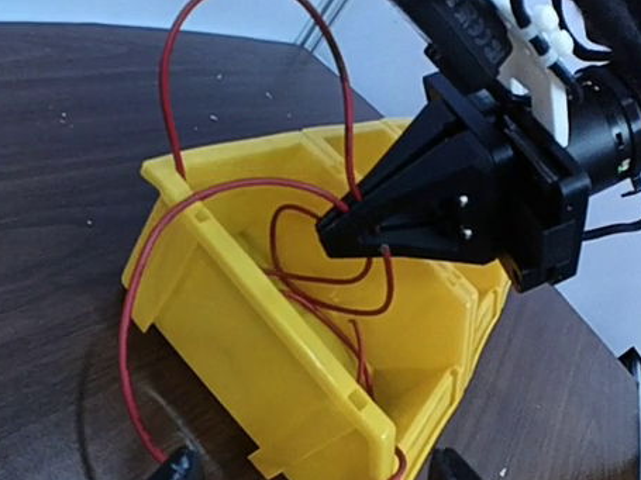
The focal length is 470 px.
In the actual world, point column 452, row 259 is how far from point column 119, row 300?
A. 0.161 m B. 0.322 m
A
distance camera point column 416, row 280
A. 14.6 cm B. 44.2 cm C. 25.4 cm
C
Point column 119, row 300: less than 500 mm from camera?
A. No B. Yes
B
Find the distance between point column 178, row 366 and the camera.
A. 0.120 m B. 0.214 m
B
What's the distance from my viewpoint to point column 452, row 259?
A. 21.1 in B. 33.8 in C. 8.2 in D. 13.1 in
C
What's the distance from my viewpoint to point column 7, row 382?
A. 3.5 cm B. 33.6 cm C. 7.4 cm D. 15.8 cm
D
